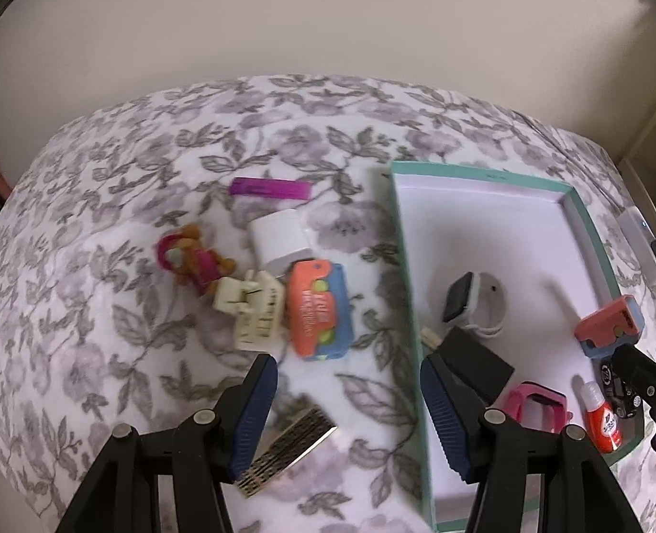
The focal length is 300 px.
The camera's distance to pixel x=229, y=61 comes out to 392 millimeters.
In camera coordinates, the small doll @ x=190, y=255 has a depth of 202 millimeters.
The range from the camera to the white watch @ x=472, y=303 is 176 millimeters.
Pixel x=505, y=287 lies at roughly 217 millimeters from the camera.
As far as I can tell, the teal-rimmed white tray @ x=587, y=224 is 227 millimeters from the camera.
